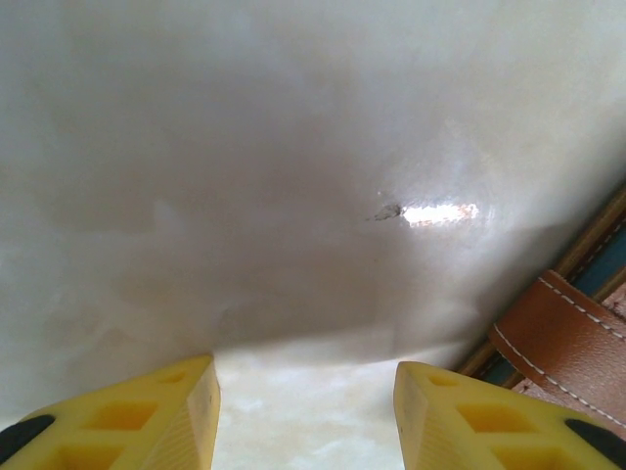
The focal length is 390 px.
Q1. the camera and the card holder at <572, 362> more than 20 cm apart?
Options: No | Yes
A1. No

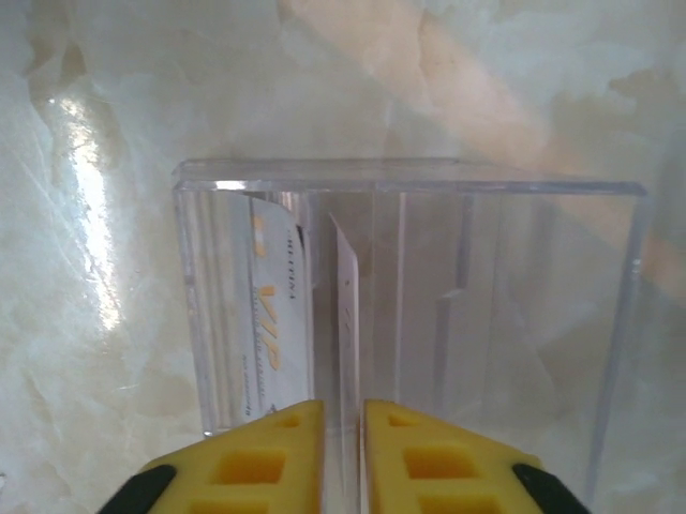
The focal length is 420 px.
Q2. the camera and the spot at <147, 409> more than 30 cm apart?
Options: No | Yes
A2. No

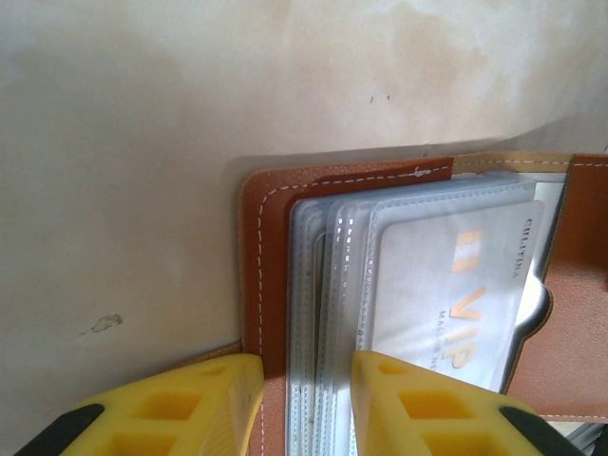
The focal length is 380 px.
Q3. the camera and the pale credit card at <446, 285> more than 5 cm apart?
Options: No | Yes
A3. Yes

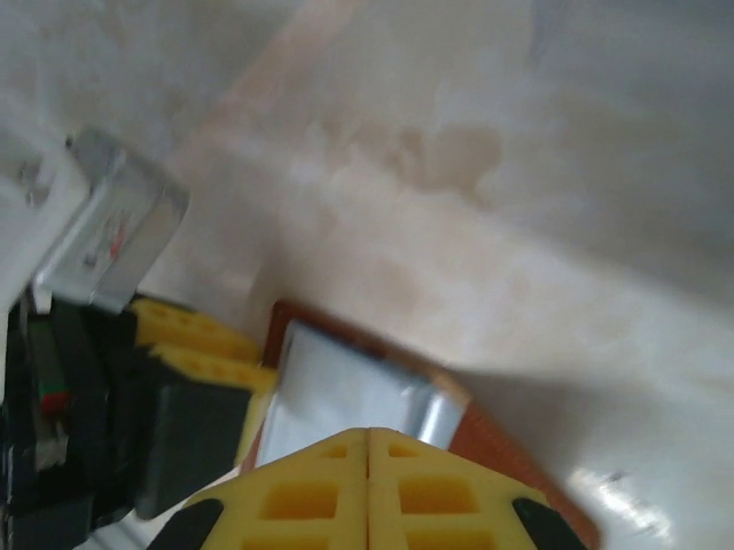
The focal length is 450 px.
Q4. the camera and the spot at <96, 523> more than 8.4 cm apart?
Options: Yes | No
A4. Yes

